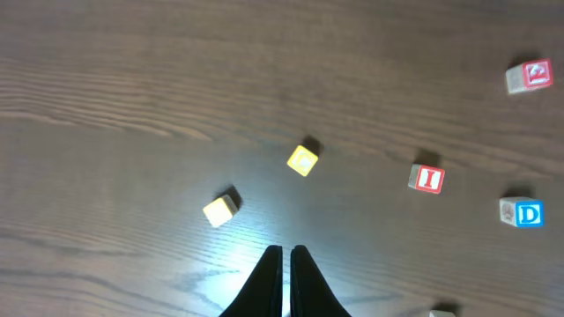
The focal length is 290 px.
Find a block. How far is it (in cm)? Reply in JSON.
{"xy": [522, 210], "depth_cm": 33.3}
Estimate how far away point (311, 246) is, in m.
0.40
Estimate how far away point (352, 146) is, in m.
0.38
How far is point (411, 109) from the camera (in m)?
0.37
